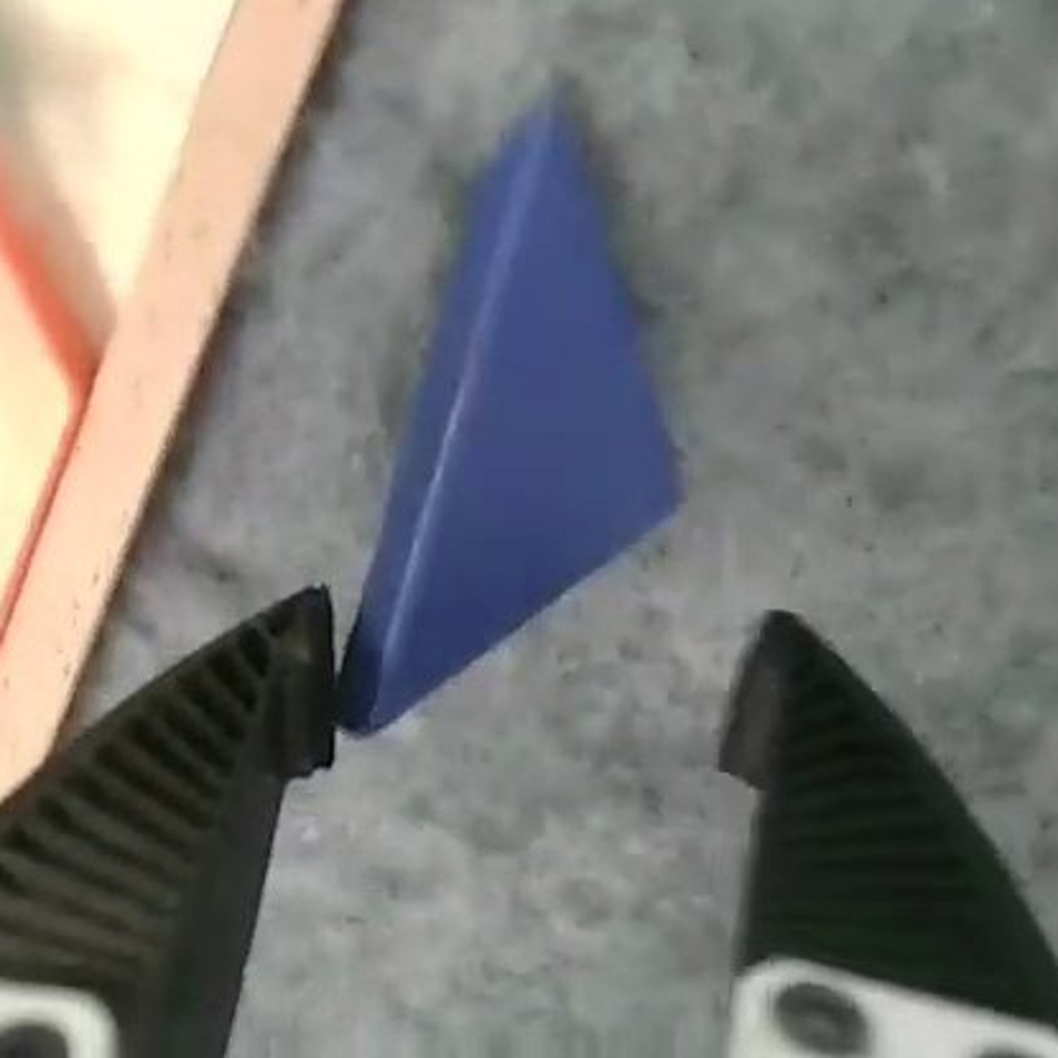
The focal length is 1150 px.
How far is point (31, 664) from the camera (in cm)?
13.7
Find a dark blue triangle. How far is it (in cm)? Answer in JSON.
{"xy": [490, 465], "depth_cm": 11.6}
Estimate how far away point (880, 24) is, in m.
0.122
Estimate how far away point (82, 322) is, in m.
0.127
